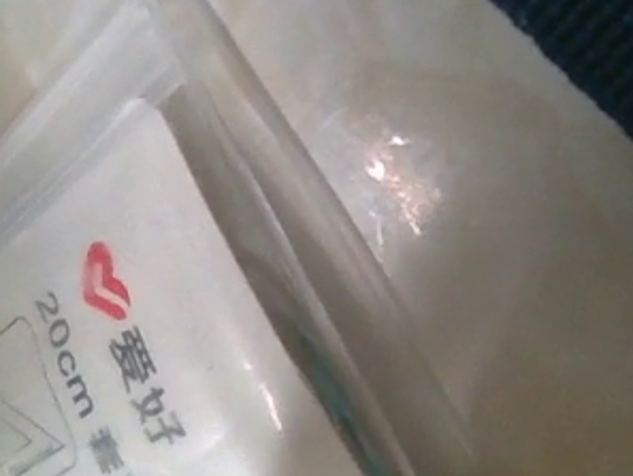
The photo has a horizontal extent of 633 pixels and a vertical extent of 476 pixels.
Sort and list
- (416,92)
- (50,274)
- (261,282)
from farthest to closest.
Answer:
(50,274) > (261,282) > (416,92)

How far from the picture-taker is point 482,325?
0.295 ft

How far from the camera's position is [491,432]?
9.4 centimetres

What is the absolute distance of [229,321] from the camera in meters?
0.110

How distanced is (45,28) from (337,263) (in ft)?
0.168

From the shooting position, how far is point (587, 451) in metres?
0.088

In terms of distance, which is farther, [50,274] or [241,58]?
[50,274]

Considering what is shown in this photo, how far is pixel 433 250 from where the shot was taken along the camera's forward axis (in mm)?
90

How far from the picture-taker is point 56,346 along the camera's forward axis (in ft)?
0.436

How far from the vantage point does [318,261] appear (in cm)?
9.9

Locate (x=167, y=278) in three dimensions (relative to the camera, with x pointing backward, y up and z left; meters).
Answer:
(-0.114, -0.005, 0.020)

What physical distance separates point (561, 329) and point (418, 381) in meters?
0.019

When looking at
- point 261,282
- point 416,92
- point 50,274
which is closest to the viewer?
point 416,92

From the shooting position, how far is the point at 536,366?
8.8cm

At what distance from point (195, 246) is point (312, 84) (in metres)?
0.029

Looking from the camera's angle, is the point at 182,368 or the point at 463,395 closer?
the point at 463,395

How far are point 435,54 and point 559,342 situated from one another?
0.104 feet

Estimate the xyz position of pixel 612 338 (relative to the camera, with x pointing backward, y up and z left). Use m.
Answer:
(-0.083, -0.010, -0.029)

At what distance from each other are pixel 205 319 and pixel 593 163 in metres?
0.056

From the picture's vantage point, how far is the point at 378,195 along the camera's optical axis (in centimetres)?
9.2

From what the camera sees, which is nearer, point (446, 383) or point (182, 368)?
point (446, 383)

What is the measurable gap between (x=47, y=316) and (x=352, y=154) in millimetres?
65

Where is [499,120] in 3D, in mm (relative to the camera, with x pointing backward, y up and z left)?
(-81, 11, -18)
